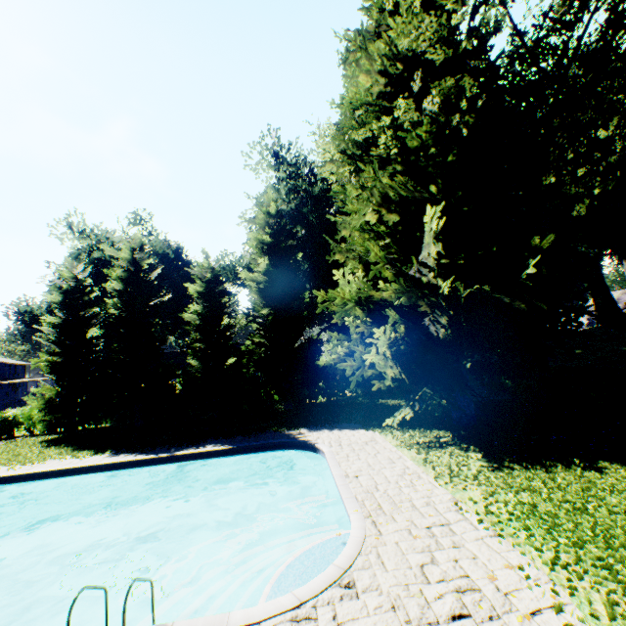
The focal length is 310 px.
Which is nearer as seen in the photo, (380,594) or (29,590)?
(380,594)

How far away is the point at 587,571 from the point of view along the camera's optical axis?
489 cm

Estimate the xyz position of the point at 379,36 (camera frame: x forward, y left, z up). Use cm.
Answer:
(1534, -323, 1354)

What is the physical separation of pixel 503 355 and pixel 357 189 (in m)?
9.59

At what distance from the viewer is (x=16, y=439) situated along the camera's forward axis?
69.8 ft

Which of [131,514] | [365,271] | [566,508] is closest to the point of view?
[566,508]

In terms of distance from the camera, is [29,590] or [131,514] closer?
[29,590]

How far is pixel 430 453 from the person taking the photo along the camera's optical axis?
35.9 ft

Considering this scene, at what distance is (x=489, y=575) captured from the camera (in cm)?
504

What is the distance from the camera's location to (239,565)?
867 centimetres

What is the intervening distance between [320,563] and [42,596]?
948 centimetres

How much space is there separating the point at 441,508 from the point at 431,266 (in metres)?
7.68

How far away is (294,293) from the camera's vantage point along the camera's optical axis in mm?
23797

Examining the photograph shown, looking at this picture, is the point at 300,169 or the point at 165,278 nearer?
the point at 300,169

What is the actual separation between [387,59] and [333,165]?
5.51m

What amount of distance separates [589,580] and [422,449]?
21.8ft

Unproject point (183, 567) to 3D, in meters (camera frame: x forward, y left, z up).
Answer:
(9.50, 3.93, -7.73)

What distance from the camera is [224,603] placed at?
6098 mm

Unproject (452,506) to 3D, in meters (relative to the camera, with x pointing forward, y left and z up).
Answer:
(7.24, -3.22, -4.47)

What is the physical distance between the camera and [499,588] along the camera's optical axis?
15.6 ft

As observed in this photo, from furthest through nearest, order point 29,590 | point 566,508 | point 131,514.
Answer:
1. point 131,514
2. point 29,590
3. point 566,508

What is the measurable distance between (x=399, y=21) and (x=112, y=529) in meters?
22.8

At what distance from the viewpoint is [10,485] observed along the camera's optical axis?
43.7 feet
